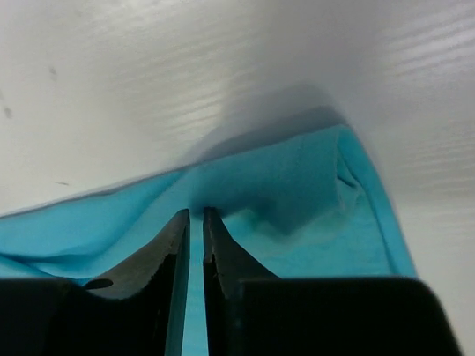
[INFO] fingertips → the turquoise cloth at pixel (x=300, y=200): 47 millimetres
